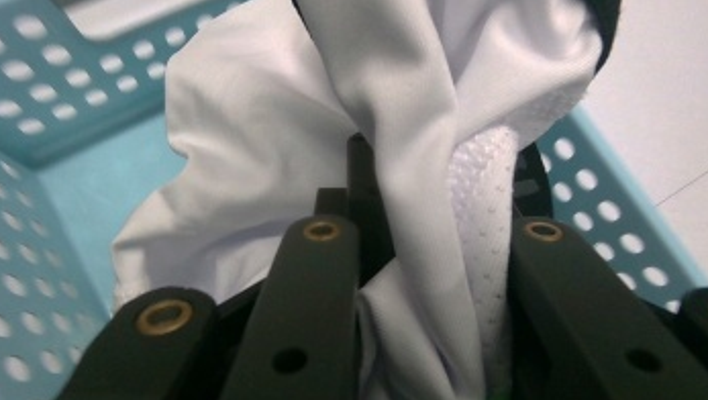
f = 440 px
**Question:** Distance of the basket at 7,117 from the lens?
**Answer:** ~7.7 in

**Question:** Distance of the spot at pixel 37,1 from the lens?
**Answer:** ~6.4 in

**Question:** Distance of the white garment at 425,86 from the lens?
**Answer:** ~2.9 in

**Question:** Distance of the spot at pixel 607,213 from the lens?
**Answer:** ~6.7 in

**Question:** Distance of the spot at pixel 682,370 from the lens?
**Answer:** ~2.0 in

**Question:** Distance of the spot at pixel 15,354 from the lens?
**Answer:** ~5.7 in

